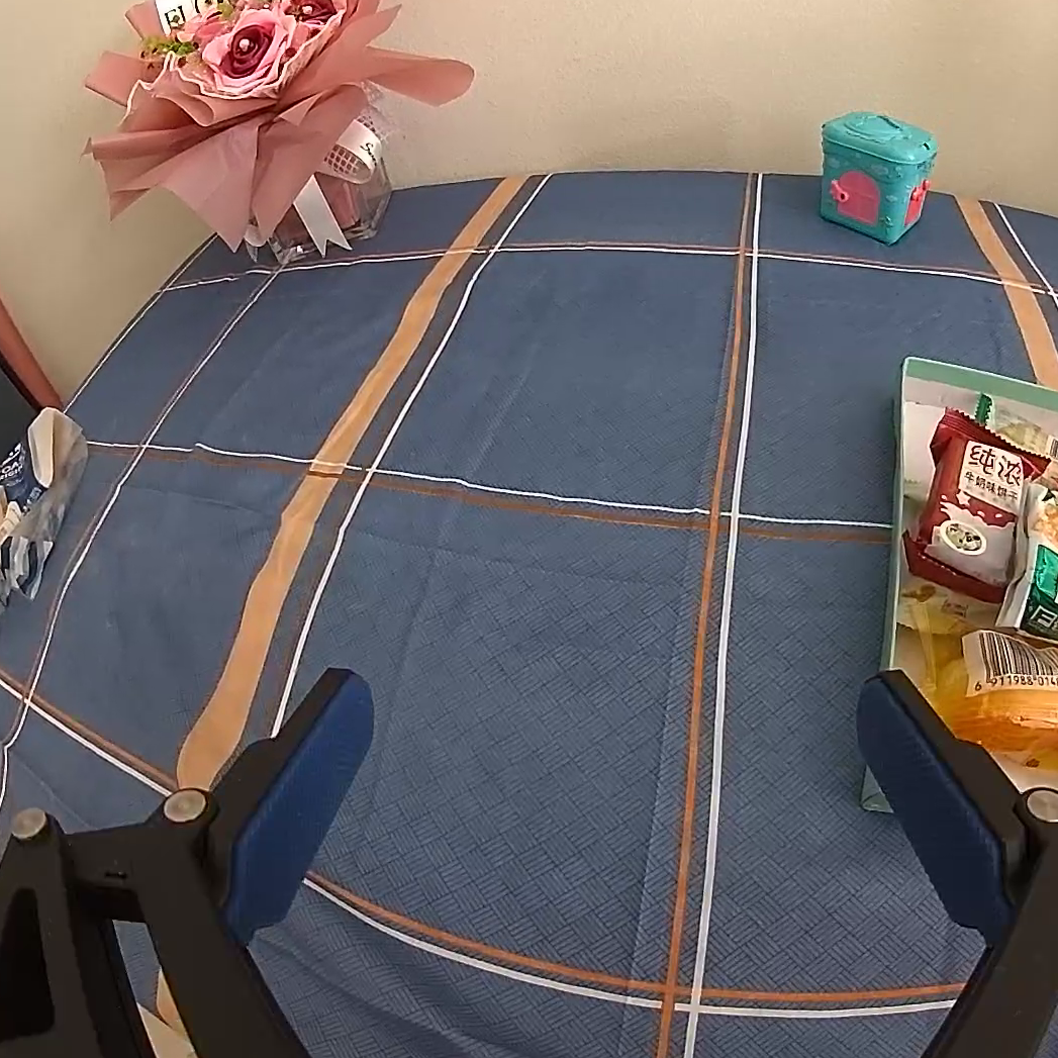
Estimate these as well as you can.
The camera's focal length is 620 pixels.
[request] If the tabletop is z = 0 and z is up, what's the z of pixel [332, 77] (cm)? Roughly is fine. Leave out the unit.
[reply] 17
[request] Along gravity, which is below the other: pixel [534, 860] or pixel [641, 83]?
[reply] pixel [534, 860]
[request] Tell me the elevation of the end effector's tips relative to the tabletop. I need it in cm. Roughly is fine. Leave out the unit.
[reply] 12
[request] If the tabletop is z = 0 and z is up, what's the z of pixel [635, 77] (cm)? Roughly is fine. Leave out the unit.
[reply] 8
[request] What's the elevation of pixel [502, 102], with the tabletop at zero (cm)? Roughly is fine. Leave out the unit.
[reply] 7
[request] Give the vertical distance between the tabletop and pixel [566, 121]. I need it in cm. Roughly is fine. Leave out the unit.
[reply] 4
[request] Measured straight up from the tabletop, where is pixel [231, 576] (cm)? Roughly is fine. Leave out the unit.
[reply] 0
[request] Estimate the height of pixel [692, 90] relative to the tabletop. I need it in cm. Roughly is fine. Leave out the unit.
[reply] 7
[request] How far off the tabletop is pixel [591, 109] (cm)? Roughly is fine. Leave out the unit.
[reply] 5
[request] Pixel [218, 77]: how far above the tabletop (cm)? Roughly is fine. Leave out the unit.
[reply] 21
